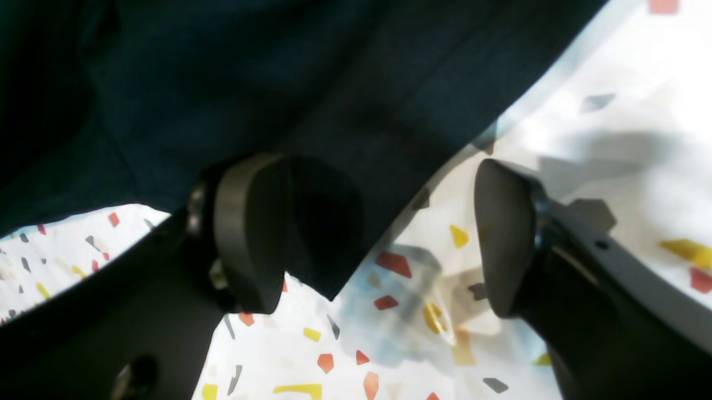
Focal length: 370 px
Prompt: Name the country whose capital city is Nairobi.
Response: Nairobi is the capital of Kenya.

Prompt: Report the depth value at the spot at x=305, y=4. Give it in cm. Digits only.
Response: 11.7

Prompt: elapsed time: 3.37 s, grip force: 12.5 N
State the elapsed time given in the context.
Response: The elapsed time is 3.37 s.

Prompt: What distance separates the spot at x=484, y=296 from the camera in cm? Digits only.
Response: 11.8

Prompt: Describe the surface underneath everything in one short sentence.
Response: It is a white surface with a terrazzo-like pattern of red, yellow and grey chips.

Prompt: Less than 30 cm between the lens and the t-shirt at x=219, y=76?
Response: Yes.

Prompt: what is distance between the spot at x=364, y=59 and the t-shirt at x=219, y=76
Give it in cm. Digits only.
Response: 6.3

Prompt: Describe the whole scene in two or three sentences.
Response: A dark piece of fabric lies across a white surface patterned with scattered red, yellow and grey shapes. Two dark, blurry gripper fingers reach in from the bottom left and bottom right, on either side of a corner of the fabric.

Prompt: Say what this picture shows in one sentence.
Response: It shows a close-up of two black gripper fingers near the corner of a dark cloth on a white, colourfully speckled surface.

